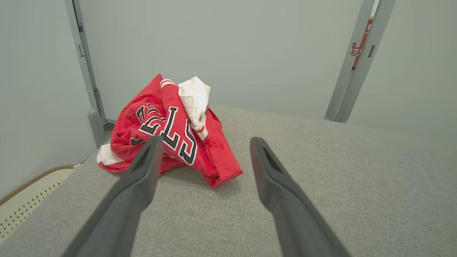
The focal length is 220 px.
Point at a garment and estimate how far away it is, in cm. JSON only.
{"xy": [192, 138], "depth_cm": 28.7}
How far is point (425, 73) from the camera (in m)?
0.601
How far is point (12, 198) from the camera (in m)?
0.545
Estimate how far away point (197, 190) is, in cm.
29.1
